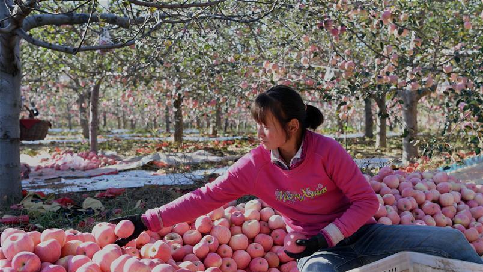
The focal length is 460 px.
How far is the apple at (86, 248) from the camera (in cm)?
269.5
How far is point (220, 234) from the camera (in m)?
3.457
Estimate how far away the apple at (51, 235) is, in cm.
268.8
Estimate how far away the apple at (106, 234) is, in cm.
283.4
